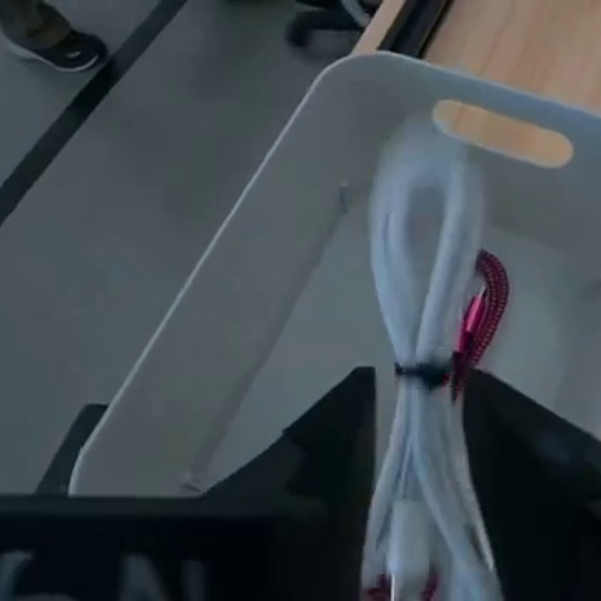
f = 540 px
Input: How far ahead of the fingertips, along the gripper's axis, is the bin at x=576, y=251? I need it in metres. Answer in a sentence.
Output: For the fingertips to be even with the bin at x=576, y=251, the arm must advance 0.152 m.
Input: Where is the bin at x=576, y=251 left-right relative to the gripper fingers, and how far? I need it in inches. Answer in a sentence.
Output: With respect to the gripper tips, the lateral displacement of the bin at x=576, y=251 is 3.2 in to the right.
